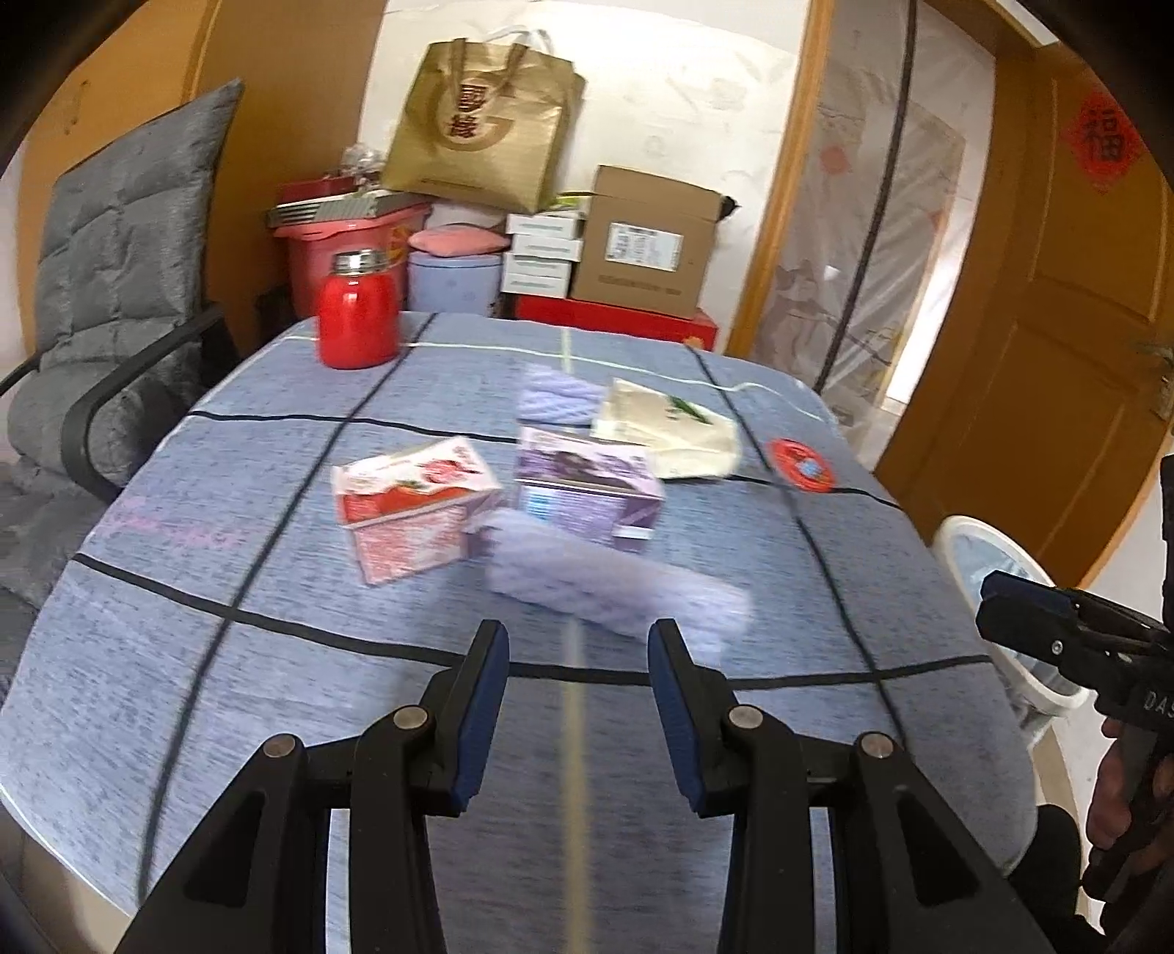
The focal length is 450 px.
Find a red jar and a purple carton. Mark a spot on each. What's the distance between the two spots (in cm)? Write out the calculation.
Red jar: pixel (356, 299), depth ≈ 32.1 cm
Purple carton: pixel (593, 488), depth ≈ 20.8 cm
Difference across the image ≈ 26.1 cm
Depth difference = 32.1 - 20.8 = 11.3 cm
Distance = sqrt(difference across the image^2 + depth difference^2) = sqrt(26.1^2 + 11.3^2) = 28.4 cm
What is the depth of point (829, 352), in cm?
124.2
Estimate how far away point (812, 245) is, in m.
1.027
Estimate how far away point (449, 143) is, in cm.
53.5
